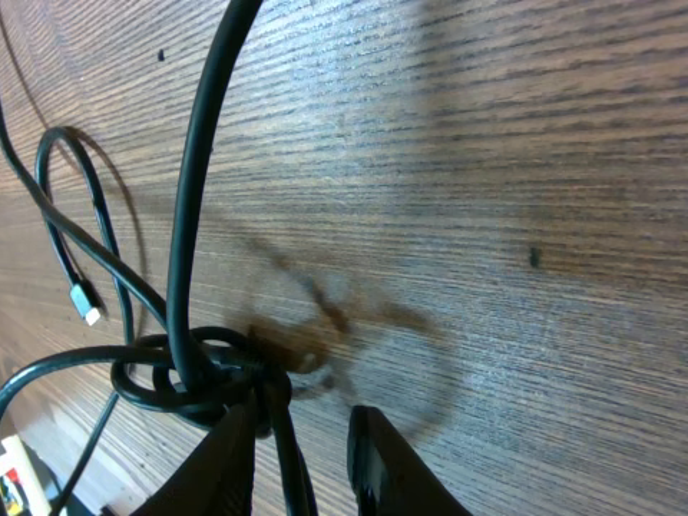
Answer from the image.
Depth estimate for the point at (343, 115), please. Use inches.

Approximately 4.8 inches

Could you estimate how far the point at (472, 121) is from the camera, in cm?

Approximately 10.3 centimetres

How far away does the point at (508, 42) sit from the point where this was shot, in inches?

Approximately 3.7 inches

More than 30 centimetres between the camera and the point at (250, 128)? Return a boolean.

False

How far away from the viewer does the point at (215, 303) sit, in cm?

Approximately 19.4 centimetres

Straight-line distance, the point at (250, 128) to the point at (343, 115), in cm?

Approximately 3.7 centimetres

